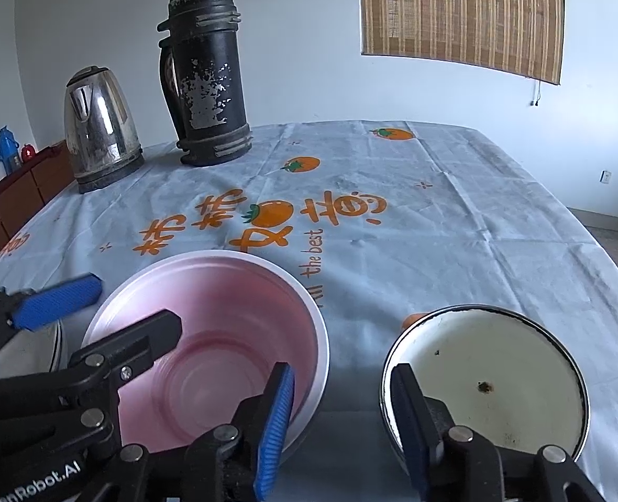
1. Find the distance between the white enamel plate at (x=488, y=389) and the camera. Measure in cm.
The distance from the camera to the white enamel plate at (x=488, y=389) is 15.9 cm.
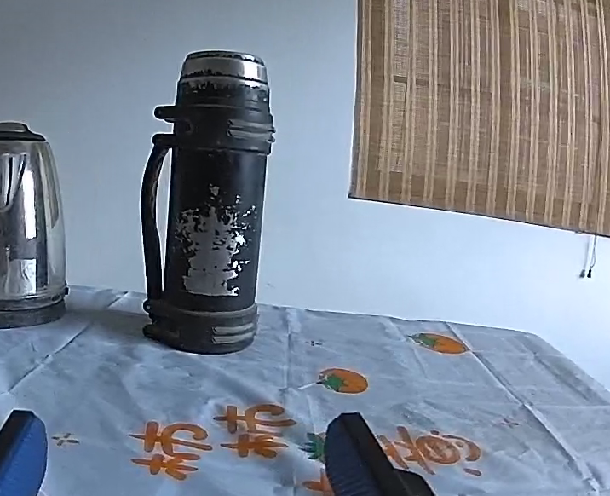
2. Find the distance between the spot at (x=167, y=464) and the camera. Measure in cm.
The distance from the camera to the spot at (x=167, y=464) is 33.1 cm.
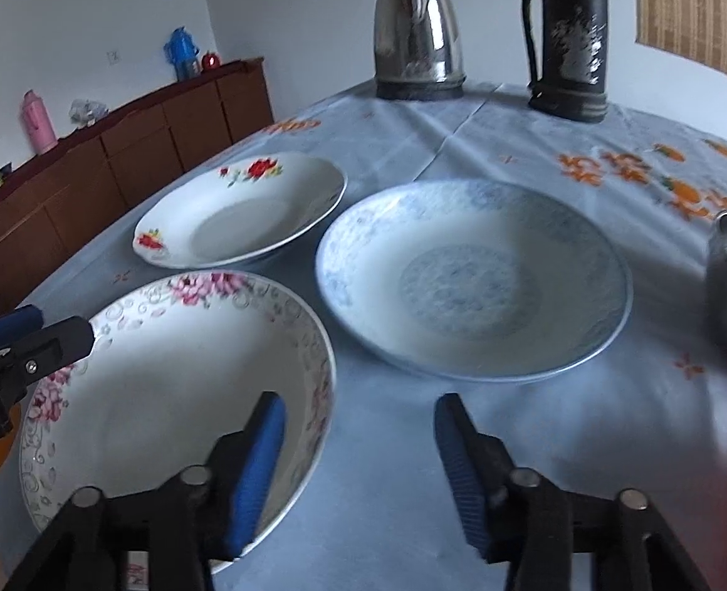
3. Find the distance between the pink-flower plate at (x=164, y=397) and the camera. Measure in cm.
The distance from the camera to the pink-flower plate at (x=164, y=397) is 18.0 cm.
